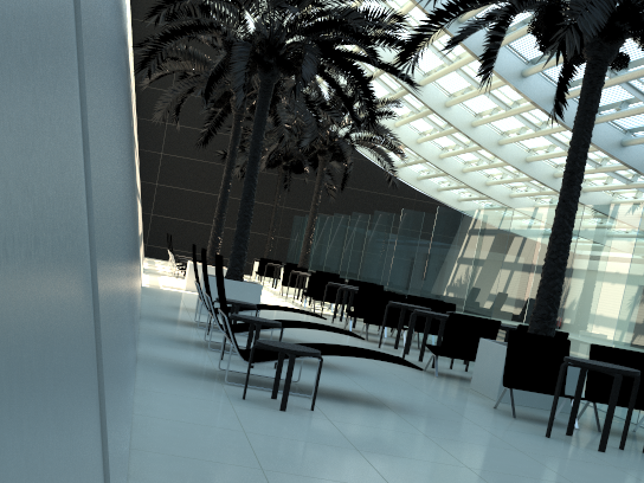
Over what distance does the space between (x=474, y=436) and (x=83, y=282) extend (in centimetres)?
661

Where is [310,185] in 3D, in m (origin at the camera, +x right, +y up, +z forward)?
(-0.50, 2.24, 43.00)

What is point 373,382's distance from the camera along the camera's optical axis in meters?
11.7

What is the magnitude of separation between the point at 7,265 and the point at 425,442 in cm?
713

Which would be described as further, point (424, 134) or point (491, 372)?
point (424, 134)

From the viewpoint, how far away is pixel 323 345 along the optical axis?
33.8 ft

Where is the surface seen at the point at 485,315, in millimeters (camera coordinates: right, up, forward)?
(2785, -1290, 18022)

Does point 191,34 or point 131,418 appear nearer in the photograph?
point 131,418

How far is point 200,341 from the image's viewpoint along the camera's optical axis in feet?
41.9

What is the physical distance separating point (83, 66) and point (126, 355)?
3.22 meters

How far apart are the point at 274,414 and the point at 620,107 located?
17.6 m

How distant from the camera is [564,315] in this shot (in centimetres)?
1513

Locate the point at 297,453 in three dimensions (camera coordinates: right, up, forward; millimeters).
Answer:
(-154, -1399, 6725)

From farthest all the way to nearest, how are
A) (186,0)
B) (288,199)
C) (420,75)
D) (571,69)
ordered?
1. (288,199)
2. (420,75)
3. (186,0)
4. (571,69)

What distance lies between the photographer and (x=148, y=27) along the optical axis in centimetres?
4183

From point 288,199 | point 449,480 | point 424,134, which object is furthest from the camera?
point 288,199

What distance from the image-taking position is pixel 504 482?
7135 mm

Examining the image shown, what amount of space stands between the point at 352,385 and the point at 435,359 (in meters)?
3.05

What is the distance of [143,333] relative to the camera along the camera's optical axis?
1249cm

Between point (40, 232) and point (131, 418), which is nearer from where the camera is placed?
point (40, 232)

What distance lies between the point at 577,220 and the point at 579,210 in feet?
0.50

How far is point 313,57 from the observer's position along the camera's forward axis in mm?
16590

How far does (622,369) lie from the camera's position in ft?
31.6
